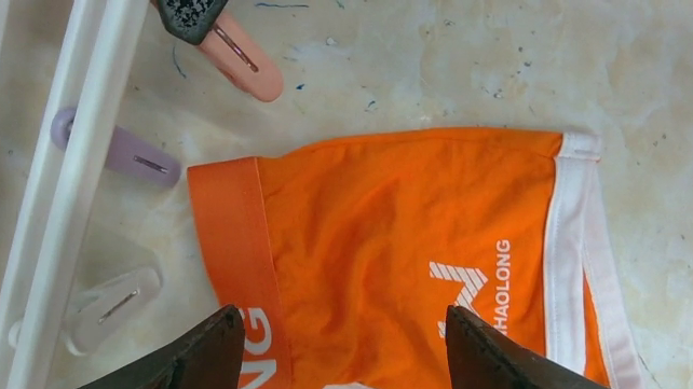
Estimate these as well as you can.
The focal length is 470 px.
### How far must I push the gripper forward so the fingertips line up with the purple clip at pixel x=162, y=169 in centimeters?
Approx. 9 centimeters.

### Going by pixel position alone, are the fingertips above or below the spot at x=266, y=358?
In the shot, the fingertips are above the spot at x=266, y=358.

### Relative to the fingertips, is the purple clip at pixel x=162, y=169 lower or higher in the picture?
In the picture, the purple clip at pixel x=162, y=169 appears higher than the fingertips.

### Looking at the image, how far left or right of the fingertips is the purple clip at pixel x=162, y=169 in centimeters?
It comes to 8 centimeters to the left.

